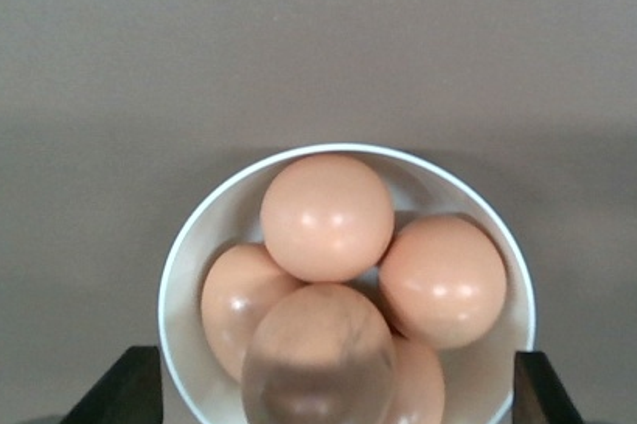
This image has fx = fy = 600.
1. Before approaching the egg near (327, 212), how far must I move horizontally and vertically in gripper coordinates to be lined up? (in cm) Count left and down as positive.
(0.5, -3.8)
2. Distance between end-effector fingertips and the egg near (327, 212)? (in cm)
4.2
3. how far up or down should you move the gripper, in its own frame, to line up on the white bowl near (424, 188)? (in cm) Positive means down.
-4.0
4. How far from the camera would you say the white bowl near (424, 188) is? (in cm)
20.1
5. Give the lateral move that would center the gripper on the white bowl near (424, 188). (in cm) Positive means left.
-2.6
